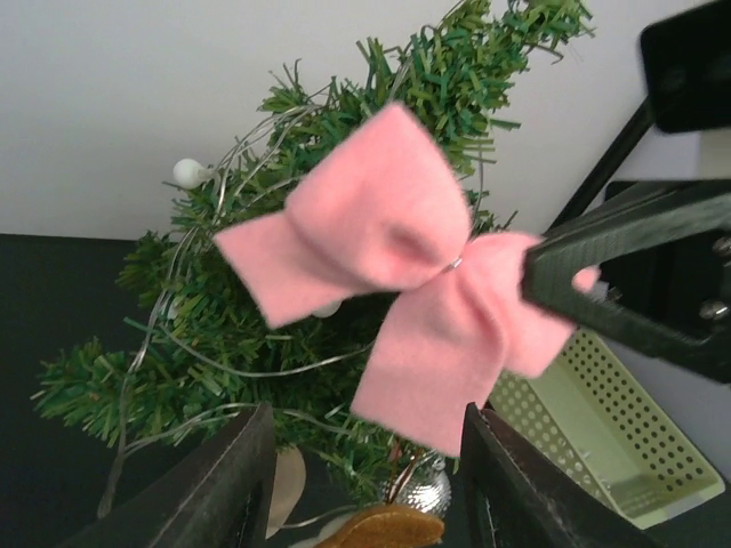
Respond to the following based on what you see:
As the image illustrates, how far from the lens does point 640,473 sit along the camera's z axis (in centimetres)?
61.2

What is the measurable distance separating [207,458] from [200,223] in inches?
5.56

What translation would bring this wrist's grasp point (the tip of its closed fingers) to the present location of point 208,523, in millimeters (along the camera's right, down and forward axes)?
(-22, 0, -36)

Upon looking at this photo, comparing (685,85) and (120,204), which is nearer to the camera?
(685,85)

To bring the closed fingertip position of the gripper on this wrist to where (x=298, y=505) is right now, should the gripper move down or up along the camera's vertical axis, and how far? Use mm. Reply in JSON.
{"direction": "down", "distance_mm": 180}

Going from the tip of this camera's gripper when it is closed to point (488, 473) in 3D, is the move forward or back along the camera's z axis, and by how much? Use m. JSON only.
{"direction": "back", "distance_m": 0.021}

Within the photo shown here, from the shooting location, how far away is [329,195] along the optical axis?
116 mm

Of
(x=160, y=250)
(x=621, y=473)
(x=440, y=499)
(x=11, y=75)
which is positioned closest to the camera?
(x=160, y=250)

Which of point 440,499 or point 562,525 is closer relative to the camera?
point 562,525

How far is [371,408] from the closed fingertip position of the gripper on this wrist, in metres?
0.059

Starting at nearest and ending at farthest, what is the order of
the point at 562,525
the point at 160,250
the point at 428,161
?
the point at 562,525
the point at 428,161
the point at 160,250

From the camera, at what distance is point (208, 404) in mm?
190

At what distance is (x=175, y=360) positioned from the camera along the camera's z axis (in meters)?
0.187

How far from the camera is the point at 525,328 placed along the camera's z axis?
5.34 inches

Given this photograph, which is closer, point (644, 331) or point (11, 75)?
point (644, 331)

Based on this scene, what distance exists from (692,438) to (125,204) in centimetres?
96.4

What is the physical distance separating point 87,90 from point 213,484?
1.798 feet

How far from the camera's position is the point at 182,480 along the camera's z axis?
0.062m

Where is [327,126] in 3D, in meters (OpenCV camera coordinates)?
(-0.017, -0.065, 0.193)

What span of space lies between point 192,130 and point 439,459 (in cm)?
47.5

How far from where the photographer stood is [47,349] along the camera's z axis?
17.21 inches

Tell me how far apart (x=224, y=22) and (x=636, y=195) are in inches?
18.76

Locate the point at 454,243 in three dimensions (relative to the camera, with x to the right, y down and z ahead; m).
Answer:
(0.023, -0.009, 0.119)

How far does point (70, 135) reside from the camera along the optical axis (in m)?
0.498

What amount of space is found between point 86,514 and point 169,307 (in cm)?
28.6

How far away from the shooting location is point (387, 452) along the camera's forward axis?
222 mm

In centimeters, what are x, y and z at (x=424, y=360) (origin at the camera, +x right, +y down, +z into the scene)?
(1.8, 2.6, 14.1)
